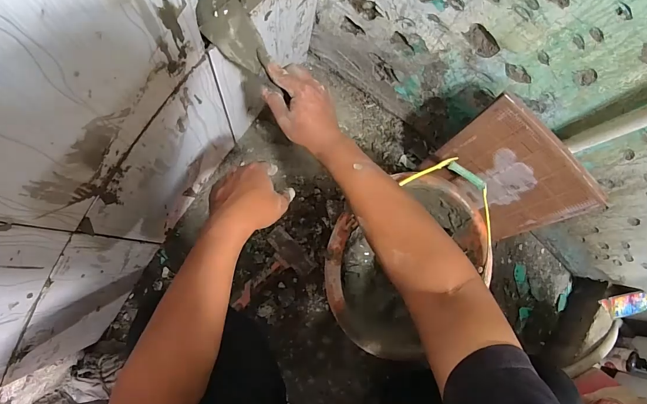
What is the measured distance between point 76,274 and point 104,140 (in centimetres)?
20.8

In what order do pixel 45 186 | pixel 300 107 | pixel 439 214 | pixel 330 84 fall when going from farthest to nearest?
pixel 330 84 > pixel 439 214 > pixel 300 107 > pixel 45 186

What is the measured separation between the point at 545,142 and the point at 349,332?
41.4 cm

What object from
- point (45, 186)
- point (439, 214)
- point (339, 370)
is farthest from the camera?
point (339, 370)

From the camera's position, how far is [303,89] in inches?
16.48

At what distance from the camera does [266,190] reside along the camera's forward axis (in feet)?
1.315

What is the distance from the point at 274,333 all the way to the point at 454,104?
1.828 ft

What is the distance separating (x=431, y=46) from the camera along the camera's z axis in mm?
515

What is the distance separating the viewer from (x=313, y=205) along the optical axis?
2.356 ft

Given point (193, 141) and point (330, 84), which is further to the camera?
point (330, 84)

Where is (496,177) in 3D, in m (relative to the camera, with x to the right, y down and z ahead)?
(0.310, -0.050, 0.595)

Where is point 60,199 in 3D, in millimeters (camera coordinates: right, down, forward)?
(-242, -8, 273)

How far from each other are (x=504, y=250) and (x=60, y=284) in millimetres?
873

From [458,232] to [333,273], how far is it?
254mm

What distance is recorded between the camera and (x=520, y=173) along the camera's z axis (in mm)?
546

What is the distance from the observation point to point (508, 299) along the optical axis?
30.70 inches

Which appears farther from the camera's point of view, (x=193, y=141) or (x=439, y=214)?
(x=439, y=214)

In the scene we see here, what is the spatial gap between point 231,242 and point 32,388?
53.2cm

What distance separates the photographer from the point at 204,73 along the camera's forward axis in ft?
1.329

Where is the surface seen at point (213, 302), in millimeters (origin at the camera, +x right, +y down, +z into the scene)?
(-105, 96, 326)

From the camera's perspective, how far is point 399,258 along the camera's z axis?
370 mm

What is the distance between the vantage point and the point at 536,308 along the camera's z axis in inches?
30.43

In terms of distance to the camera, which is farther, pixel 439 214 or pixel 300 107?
pixel 439 214
